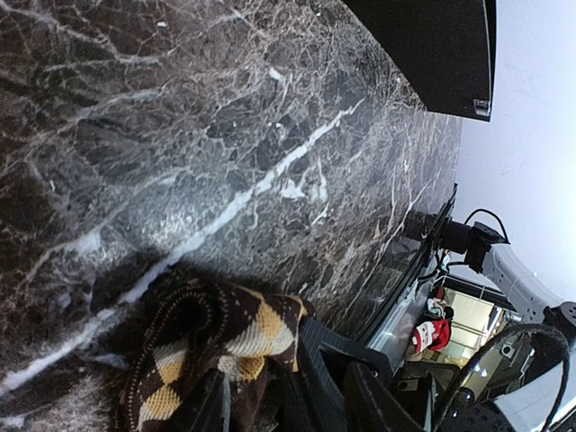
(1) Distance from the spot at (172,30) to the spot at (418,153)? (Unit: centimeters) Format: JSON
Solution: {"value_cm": 30.4}
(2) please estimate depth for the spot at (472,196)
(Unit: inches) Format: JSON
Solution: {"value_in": 28.2}
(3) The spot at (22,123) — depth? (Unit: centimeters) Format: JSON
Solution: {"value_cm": 5.4}
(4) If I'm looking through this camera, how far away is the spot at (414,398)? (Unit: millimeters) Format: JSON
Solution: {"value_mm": 158}
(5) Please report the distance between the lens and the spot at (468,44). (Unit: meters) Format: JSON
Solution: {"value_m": 0.141}
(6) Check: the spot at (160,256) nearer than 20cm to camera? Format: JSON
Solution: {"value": true}
